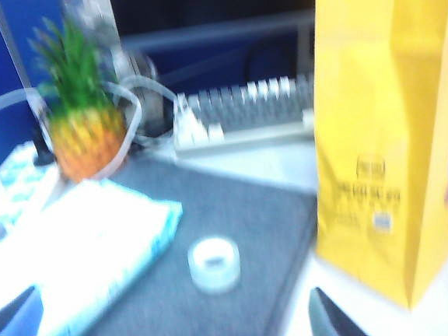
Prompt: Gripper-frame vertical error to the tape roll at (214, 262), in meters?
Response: down: 0.159 meters

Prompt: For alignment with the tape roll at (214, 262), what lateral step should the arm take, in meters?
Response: right: 0.013 meters

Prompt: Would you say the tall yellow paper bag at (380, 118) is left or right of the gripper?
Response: right

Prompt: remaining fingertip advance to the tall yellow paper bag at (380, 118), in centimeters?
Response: 15.8 centimeters

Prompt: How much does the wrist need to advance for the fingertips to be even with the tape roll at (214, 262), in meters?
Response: 0.161 meters

